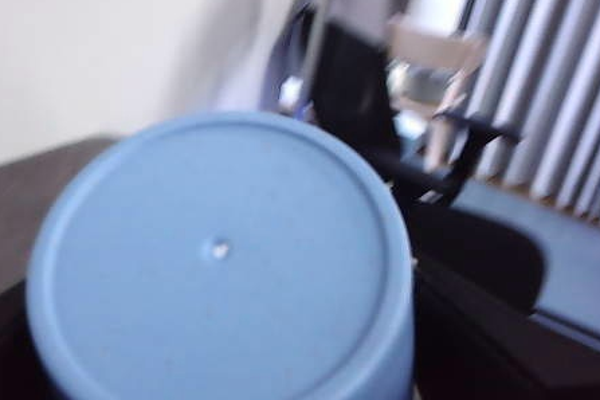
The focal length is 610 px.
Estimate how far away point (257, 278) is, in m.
0.088
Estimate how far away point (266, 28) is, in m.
1.422
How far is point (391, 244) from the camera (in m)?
0.089
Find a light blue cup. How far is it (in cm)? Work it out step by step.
Position in the image: (220, 317)
Opposite edges: (27, 288), (410, 288)
Span in the image = 410 - 27 = 383 px
Actual span ~ 5.5 cm
Depth = focal length * actual span / span in the image = 610 * 5.5 / 383 = 8.8 cm
